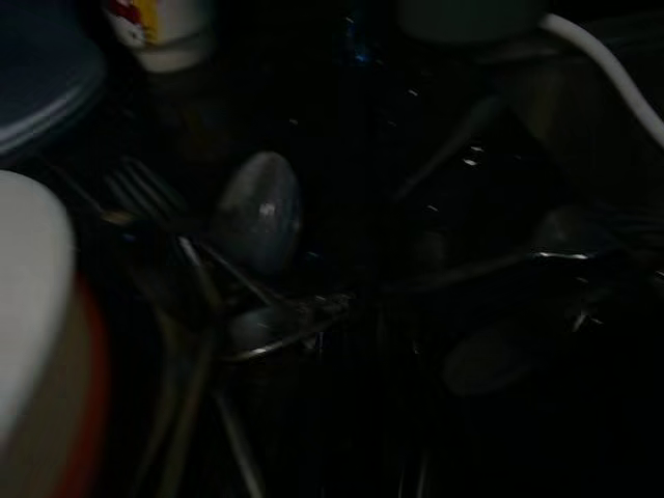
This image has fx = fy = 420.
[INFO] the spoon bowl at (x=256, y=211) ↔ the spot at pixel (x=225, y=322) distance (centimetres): 4.3
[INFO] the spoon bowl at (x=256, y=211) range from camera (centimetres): 14.2
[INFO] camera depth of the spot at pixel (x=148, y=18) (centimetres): 30.9
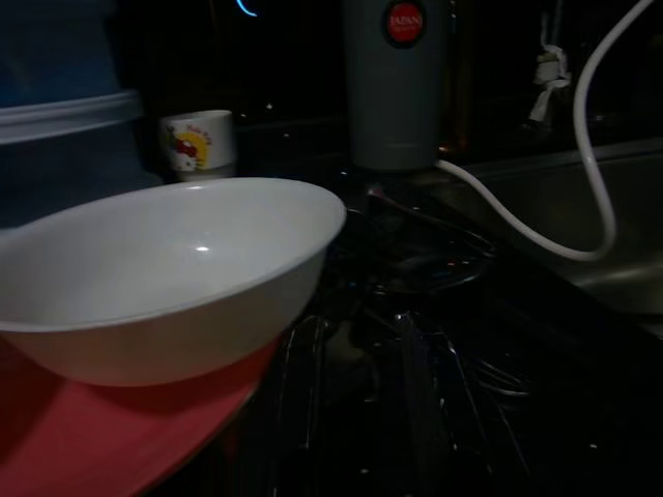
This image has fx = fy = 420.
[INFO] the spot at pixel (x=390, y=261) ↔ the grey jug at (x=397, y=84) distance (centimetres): 27.8
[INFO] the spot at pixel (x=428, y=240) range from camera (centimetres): 30.4
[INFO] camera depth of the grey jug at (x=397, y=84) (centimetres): 46.5
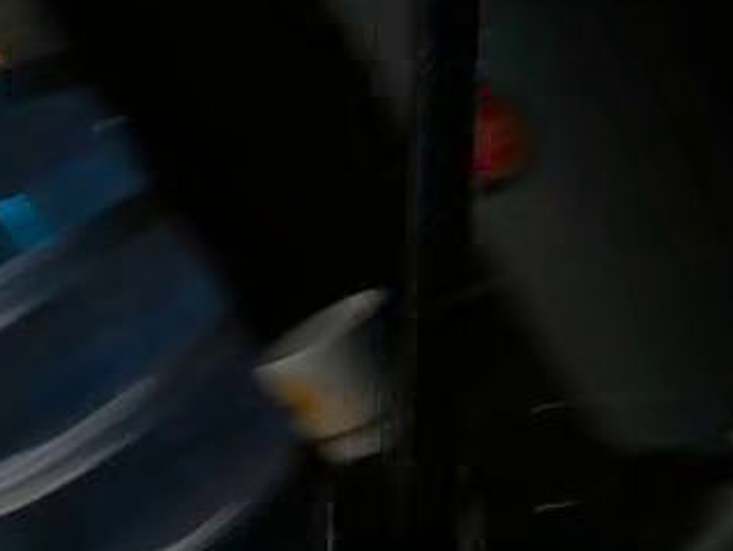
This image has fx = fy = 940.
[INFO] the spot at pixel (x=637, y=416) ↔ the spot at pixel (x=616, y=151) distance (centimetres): 11.3
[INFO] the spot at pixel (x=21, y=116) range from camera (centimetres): 59.4
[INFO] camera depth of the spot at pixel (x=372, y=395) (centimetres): 56.6
